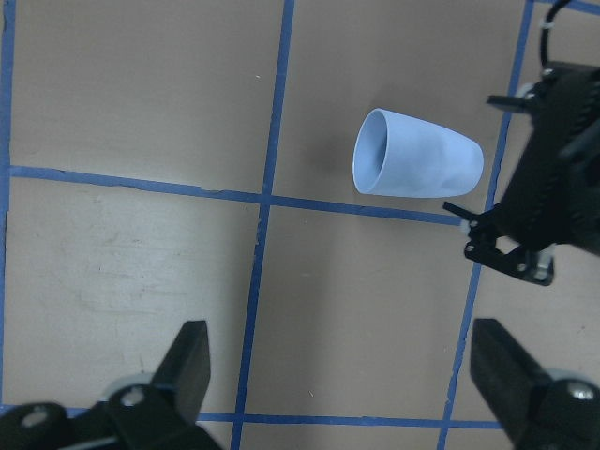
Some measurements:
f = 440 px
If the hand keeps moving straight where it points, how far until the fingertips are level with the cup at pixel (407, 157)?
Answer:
Around 0.233 m forward.
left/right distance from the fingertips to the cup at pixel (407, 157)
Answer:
Roughly 0.069 m right for the cup at pixel (407, 157).
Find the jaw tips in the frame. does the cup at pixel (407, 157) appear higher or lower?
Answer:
The cup at pixel (407, 157) is higher in the frame.
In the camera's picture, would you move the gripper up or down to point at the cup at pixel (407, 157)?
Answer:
In the picture, up.
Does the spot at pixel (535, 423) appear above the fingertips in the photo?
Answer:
No.
